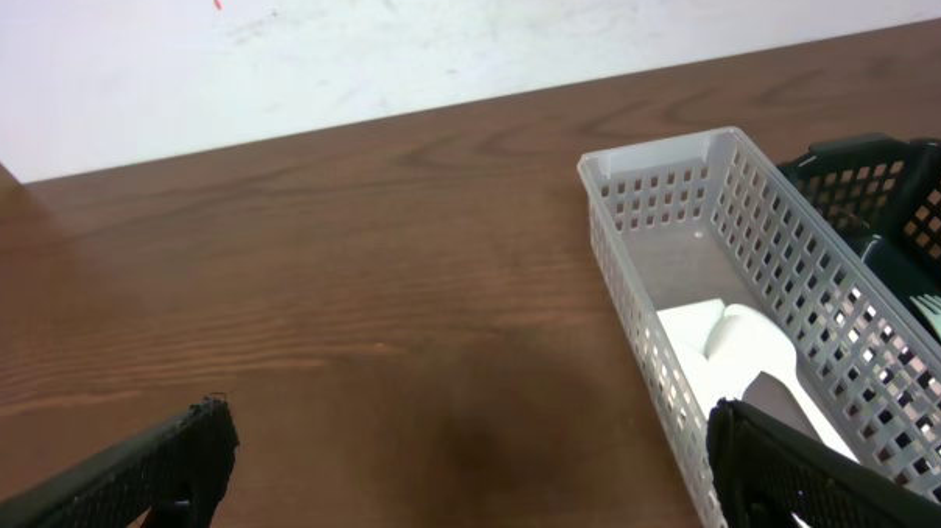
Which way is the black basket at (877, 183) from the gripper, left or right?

right

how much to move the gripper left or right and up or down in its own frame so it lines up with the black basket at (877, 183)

11.8 in right, 1.8 in down

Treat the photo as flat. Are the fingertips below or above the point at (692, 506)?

above

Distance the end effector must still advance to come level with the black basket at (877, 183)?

approximately 10.9 in

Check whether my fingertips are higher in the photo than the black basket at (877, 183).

no

